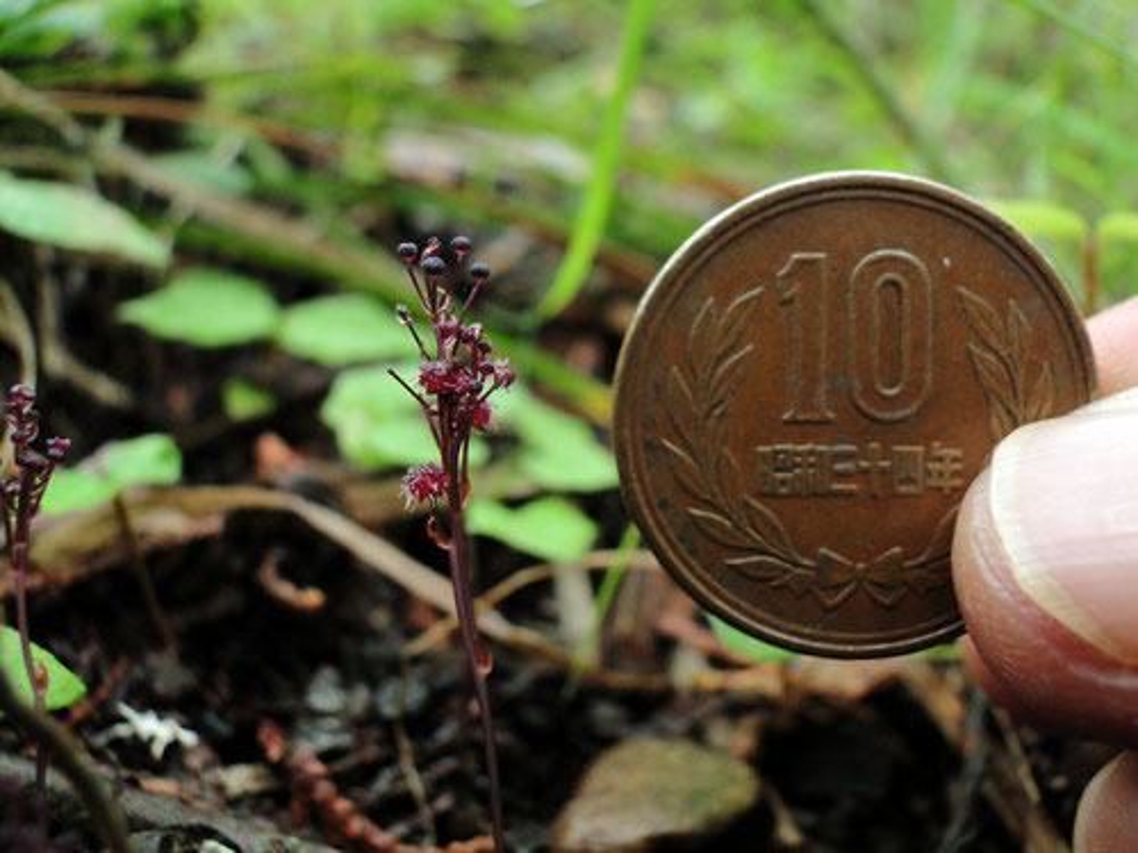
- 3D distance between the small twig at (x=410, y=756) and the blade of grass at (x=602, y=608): 14 mm.
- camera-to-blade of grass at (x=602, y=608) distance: 73 mm.
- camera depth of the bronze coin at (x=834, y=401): 61 mm.
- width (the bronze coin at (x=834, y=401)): 24 mm.
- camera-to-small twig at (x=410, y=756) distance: 71 mm.
